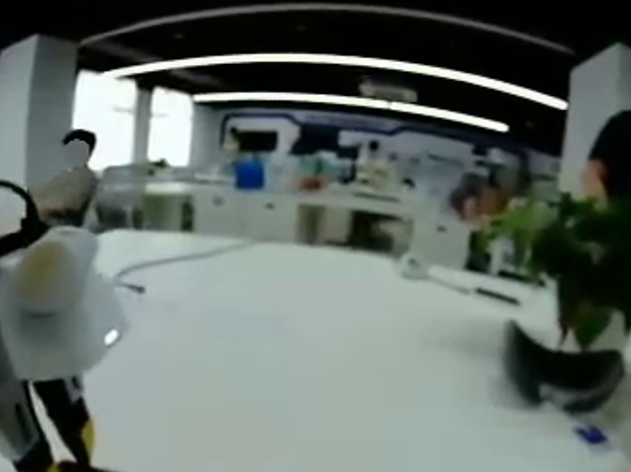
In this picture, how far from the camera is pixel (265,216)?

2.77 metres

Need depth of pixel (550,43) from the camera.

2.93 metres

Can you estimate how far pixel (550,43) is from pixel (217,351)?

3.82 metres

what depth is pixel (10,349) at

0.16 metres

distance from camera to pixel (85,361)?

0.17 metres

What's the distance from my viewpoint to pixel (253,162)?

3.39 metres

